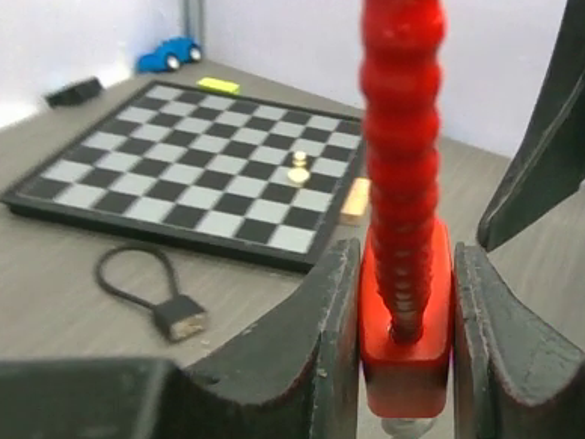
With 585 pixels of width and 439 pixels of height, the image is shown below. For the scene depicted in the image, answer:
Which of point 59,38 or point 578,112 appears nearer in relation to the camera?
point 578,112

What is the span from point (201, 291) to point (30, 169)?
9.78 inches

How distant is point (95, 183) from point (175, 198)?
3.30 inches

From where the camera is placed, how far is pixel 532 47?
784 millimetres

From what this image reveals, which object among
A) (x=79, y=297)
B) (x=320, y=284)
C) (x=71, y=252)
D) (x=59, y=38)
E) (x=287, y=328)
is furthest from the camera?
(x=59, y=38)

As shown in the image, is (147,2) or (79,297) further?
(147,2)

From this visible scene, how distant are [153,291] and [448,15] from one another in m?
0.516

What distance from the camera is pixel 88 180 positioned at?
28.02 inches

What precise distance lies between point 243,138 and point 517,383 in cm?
74.5

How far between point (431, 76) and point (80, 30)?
36.80 inches

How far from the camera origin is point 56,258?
0.636m

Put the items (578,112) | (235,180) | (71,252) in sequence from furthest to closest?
(235,180) > (71,252) > (578,112)

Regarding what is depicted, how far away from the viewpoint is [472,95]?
86.1cm

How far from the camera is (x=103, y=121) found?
2.684 feet

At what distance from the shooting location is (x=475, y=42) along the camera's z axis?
2.708 ft

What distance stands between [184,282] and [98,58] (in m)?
0.481

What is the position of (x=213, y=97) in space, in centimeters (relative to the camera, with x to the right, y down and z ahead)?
(-10.1, -16.3, 89.3)

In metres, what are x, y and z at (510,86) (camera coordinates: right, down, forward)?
(0.289, -0.176, 0.825)

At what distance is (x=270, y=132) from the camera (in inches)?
32.23

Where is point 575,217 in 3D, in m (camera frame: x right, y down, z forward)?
(0.331, 0.000, 0.721)

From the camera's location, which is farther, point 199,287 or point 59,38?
point 59,38

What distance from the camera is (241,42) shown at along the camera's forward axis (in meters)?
1.045

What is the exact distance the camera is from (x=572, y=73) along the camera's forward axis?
0.231 metres
